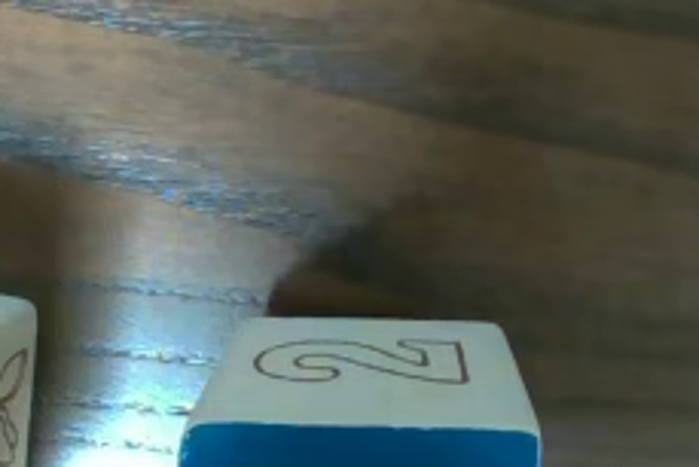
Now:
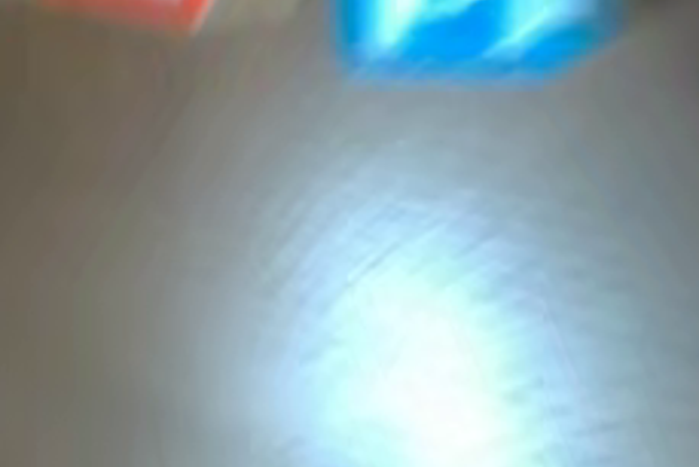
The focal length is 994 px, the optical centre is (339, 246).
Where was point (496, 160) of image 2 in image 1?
out of view
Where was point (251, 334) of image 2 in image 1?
out of view
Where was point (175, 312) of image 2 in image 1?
out of view
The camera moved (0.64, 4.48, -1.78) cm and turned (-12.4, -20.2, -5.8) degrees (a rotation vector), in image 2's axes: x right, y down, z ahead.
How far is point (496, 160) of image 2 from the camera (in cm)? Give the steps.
In image 1: out of view, so can't triangulate
Estimated depth ≈ 14.7 cm
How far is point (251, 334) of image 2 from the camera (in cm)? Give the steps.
In image 1: out of view, so can't triangulate
Estimated depth ≈ 17.6 cm
